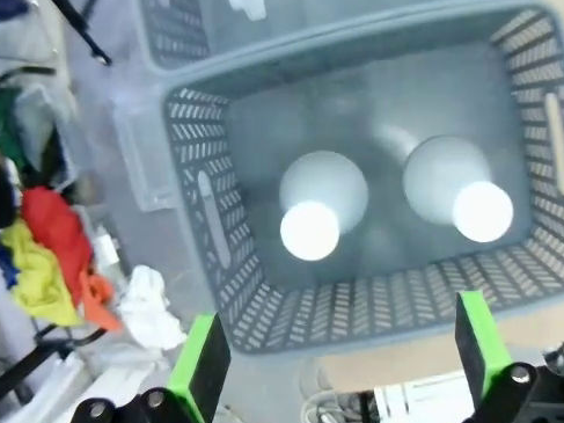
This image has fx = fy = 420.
How far away from the viewer does the spot at pixel x=253, y=231 sit (centimeters)? No need to be exact.
Roughly 43 cm.
Looking at this photo, is the spot at pixel x=203, y=137 farther from the camera than the spot at pixel x=86, y=59?
No.
Distance of the spot at pixel x=86, y=59 relative to the spot at pixel x=159, y=291 (centimeters)? No need to be exact.
Roughly 89 cm.
